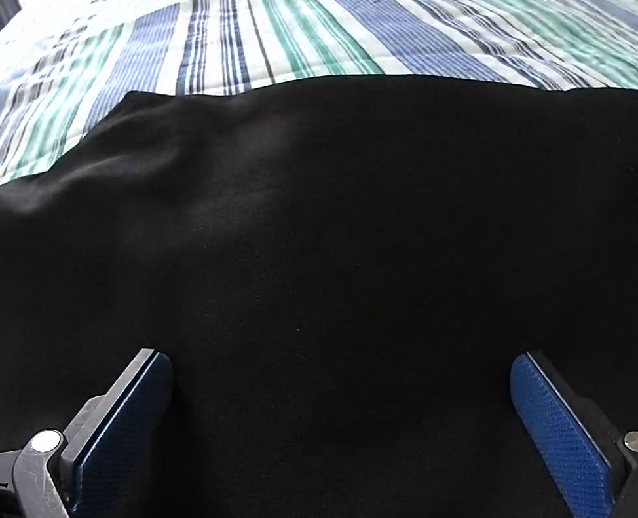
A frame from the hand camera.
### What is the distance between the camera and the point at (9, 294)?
0.119m

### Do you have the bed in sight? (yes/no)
yes

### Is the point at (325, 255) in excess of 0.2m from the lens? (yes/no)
no

